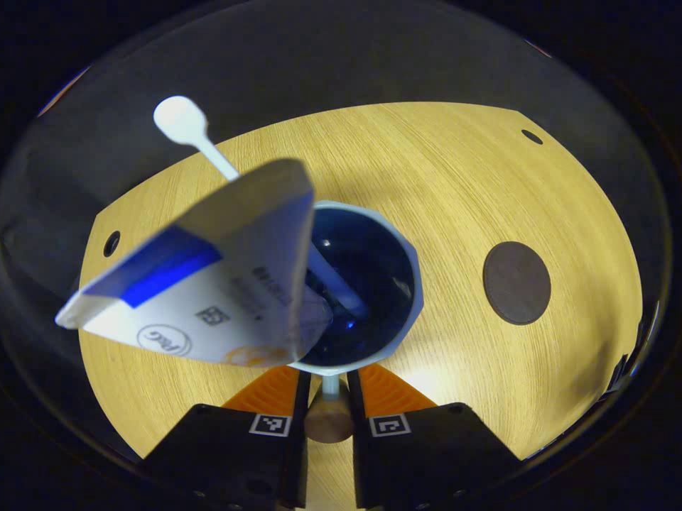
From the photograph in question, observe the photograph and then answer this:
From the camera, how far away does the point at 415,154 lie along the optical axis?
0.28 meters

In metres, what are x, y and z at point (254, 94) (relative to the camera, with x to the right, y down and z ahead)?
(-0.123, -0.282, 0.243)

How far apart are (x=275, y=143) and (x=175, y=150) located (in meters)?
0.19

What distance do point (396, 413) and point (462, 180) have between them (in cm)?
30.7

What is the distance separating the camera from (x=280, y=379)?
0.09m

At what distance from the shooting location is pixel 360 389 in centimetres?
8.7

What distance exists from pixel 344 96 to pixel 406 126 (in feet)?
0.38

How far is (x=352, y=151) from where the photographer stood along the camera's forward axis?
0.29 metres

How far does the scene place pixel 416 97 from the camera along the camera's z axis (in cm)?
29.9

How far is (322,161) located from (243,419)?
0.32 metres

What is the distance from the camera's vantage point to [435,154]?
28.3 cm

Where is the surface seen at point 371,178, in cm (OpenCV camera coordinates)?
(4.1, -11.1, 27.3)

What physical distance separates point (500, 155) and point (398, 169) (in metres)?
0.21

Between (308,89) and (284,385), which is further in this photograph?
(308,89)

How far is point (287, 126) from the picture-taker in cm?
31.8

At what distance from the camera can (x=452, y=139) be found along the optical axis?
0.965 feet

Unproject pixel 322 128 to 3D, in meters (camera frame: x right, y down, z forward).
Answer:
(-0.026, -0.232, 0.312)

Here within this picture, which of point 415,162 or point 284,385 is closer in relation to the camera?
point 284,385

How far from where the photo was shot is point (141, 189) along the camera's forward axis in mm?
306

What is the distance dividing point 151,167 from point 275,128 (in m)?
0.26
